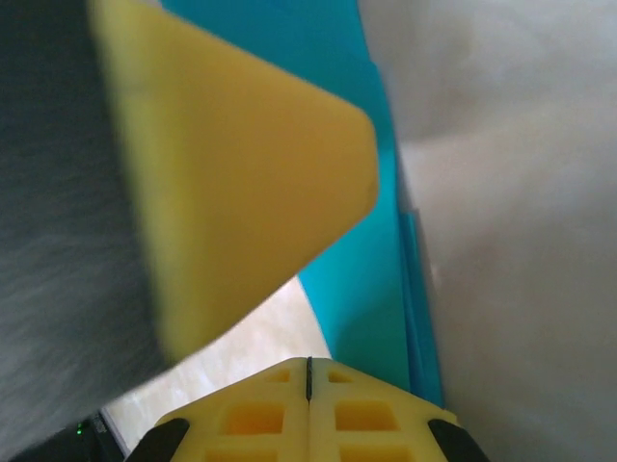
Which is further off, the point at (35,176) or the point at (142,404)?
the point at (142,404)
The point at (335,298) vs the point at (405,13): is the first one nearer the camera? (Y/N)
N
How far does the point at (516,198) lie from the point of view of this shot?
about 6.6 cm
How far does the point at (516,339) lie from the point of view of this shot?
about 6.9 cm
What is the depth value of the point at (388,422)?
about 7.0 cm
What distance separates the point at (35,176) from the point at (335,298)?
about 7.7 cm
